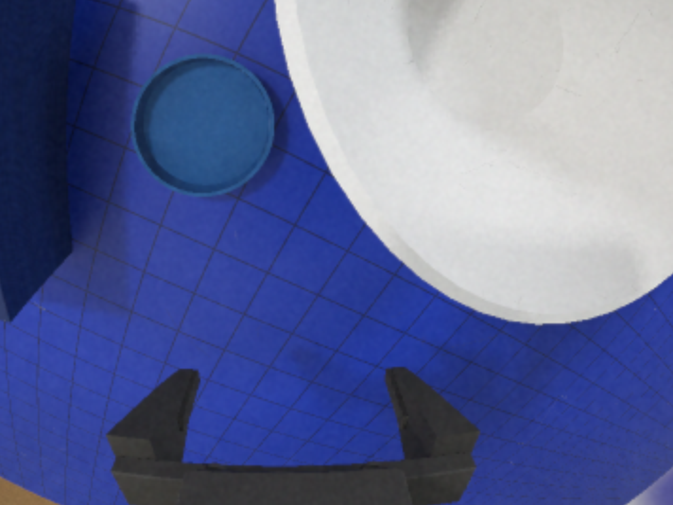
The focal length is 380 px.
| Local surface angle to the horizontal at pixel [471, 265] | 69 deg |
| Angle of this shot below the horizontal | 62 deg |
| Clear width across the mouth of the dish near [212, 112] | 5.4 cm |
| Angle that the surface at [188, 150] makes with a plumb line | 90 deg |
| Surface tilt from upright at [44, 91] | 0 deg |
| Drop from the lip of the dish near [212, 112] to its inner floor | 0.7 cm |
